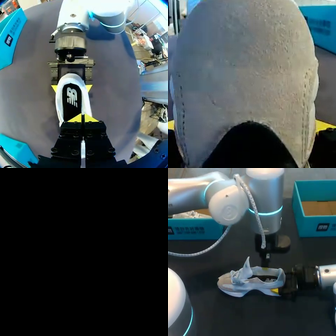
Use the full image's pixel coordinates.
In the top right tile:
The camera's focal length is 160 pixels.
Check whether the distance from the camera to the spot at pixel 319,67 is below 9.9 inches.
No.

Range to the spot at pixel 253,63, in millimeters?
About 58 millimeters from the camera.

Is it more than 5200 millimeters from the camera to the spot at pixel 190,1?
No.

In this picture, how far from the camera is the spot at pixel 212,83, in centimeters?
6 centimeters from the camera.

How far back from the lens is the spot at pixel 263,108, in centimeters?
6 centimeters, roughly.

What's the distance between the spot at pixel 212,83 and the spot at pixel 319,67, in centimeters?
It's about 31 centimeters.

